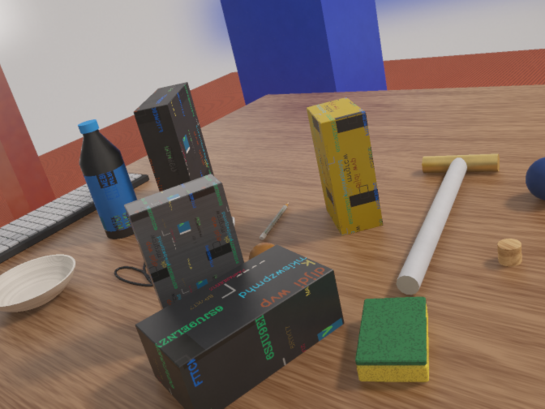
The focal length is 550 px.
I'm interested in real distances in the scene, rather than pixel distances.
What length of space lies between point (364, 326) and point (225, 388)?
0.143m

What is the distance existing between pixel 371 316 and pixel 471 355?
0.097 meters

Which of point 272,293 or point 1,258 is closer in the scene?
point 272,293

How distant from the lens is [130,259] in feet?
2.717

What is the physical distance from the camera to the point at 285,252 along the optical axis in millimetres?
600

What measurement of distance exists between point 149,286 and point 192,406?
0.279 metres

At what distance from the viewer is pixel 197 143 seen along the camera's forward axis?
0.965m

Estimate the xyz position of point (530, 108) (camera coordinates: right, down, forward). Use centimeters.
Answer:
(48.7, -18.1, 103.9)

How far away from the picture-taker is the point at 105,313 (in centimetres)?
70.1

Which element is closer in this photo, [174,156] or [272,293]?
[272,293]

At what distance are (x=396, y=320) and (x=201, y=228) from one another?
21.6cm

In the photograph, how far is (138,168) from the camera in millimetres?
1245

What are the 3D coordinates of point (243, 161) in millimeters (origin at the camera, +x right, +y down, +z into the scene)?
(-59, -89, 1128)

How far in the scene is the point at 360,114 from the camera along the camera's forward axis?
68.7cm

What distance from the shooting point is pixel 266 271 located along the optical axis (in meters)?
0.573

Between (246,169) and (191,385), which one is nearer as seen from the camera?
(191,385)

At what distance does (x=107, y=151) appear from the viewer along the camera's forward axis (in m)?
0.861
